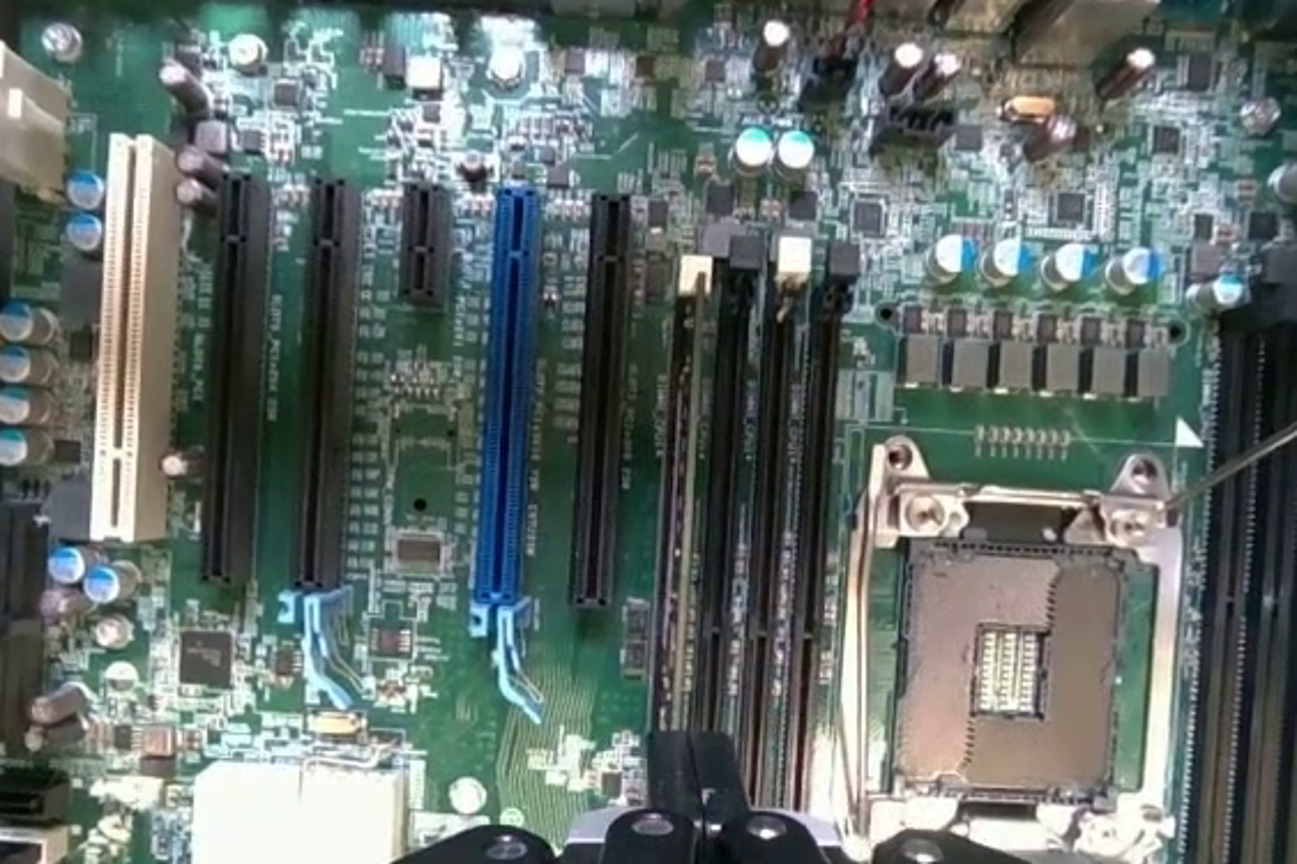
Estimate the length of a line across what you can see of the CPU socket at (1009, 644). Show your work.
True size ≈ 7.6 cm
Opposite edges: (846, 635), (1175, 654)
Apparent size = √((1175 − 846)² + (654 − 635)²) = 330 px
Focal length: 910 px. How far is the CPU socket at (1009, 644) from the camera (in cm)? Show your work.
Distance = focal length × true size / apparent size = 910 × 7.6 / 330 = 21.0 cm
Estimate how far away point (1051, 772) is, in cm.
20.5
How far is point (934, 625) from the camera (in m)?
0.204
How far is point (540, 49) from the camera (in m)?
0.204
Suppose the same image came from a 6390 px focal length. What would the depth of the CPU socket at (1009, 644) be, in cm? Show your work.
Distance = focal length × true size / apparent size = 6390 × 7.6 / 330 = 147.2 cm
